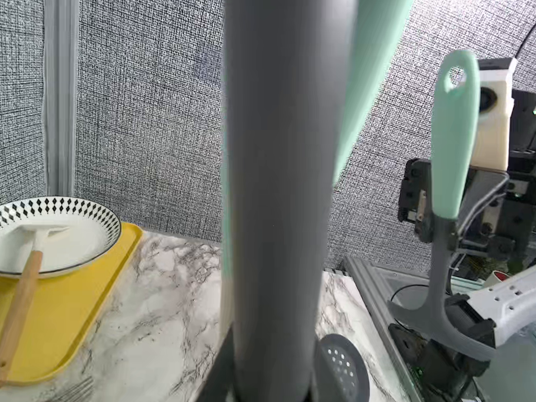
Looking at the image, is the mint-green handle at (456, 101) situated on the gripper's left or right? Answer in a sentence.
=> To center on the mint-green handle at (456, 101), the arm must translate right.
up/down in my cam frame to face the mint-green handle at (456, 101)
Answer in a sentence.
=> As shown by the wrist cam, the gripper reaches the mint-green handle at (456, 101) in aim by moving up.
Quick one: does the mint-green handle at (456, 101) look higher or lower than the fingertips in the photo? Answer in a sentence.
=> In the photo, the mint-green handle at (456, 101) appears higher than the fingertips.
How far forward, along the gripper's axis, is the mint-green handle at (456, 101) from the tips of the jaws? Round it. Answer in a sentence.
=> The approach depth from the fingertips to the mint-green handle at (456, 101) is about 8 cm.
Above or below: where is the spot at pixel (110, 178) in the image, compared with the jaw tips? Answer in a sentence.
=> In the image, the spot at pixel (110, 178) is above the jaw tips.
